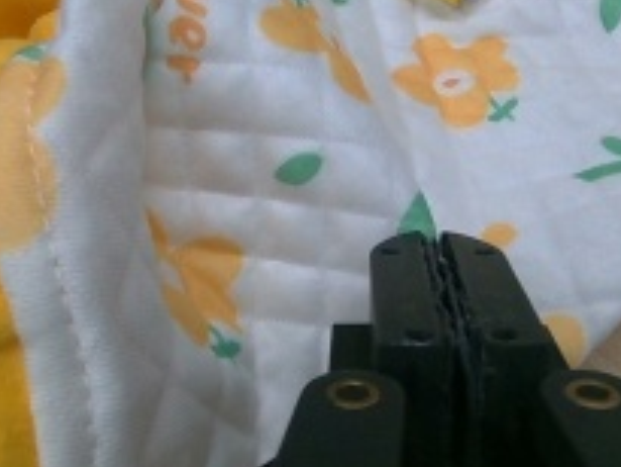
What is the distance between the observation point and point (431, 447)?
0.08 m

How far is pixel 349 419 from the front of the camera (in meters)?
0.07

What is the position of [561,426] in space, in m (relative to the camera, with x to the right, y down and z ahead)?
(0.025, 0.019, 0.062)

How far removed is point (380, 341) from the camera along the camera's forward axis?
0.249 ft

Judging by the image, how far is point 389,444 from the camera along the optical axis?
61 millimetres

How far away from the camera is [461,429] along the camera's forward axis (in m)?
0.08

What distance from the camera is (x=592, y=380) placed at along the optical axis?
69 mm

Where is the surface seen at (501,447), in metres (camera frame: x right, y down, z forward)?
(0.022, 0.025, 0.074)

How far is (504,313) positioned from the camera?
0.260 feet

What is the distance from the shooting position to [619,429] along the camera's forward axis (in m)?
0.06

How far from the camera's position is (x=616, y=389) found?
0.07m
